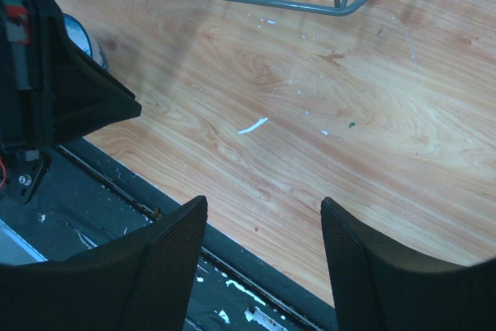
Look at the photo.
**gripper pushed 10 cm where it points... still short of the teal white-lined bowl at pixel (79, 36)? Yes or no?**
Yes

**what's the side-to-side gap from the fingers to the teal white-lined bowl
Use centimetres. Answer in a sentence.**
The horizontal offset in the image from the tool tip to the teal white-lined bowl is 19.1 cm left.

